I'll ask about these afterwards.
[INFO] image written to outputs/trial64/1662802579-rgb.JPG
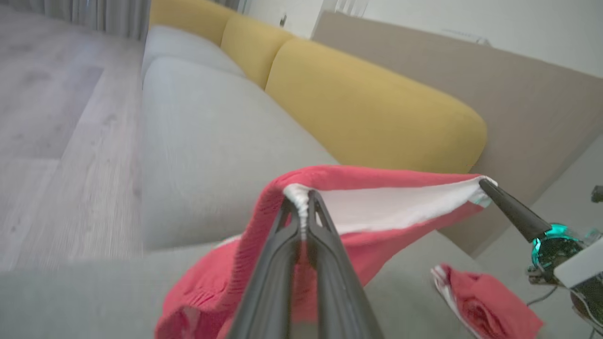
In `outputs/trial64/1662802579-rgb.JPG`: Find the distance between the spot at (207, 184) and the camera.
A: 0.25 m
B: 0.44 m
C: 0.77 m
B

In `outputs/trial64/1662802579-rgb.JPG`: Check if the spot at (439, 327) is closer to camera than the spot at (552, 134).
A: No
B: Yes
B

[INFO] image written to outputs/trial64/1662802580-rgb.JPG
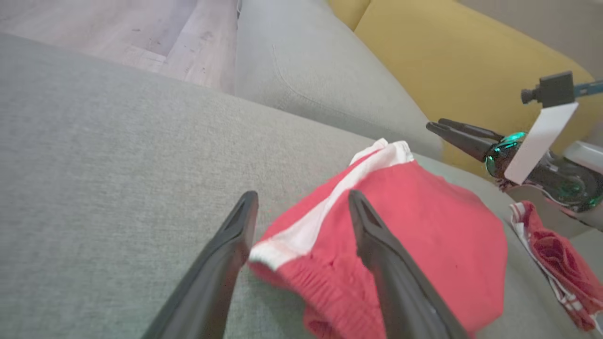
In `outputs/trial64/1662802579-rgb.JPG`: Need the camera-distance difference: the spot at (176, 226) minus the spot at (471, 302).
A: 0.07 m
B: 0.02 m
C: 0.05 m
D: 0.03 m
A

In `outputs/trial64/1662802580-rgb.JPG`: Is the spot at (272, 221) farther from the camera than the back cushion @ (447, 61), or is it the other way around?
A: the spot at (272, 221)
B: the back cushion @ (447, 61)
B

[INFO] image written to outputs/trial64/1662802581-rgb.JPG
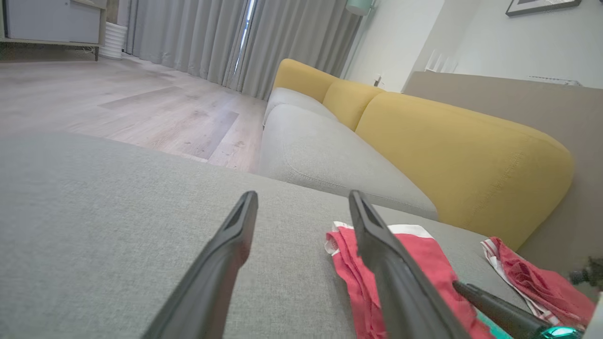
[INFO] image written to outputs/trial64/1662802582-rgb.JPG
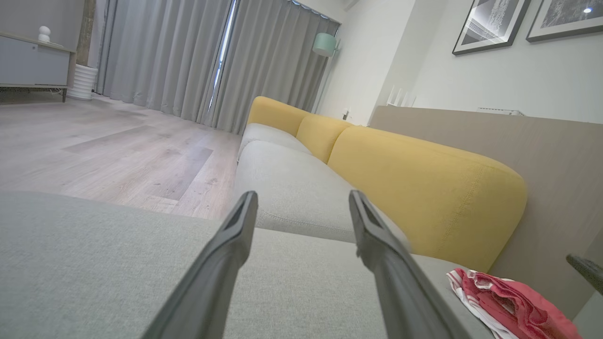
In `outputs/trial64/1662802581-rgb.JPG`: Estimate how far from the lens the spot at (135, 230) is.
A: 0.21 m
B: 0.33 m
A

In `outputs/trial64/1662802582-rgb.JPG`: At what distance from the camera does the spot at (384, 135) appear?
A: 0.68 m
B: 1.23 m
B

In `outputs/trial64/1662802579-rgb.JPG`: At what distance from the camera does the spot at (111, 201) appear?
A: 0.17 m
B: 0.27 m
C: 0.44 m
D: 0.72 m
D

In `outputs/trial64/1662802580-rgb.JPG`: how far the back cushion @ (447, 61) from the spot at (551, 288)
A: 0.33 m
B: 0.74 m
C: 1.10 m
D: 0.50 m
B

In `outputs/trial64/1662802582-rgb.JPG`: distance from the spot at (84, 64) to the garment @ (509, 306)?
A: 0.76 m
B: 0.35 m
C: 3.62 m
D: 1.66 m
C

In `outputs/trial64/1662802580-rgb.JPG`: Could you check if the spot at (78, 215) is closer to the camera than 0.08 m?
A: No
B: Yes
A

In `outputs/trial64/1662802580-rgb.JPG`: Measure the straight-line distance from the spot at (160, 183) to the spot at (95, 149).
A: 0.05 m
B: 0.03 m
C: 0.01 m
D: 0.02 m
A

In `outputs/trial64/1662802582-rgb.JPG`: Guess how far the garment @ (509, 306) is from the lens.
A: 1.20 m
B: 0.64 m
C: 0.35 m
C

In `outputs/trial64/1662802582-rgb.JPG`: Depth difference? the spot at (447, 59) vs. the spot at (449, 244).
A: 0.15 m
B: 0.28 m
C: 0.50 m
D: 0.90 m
D

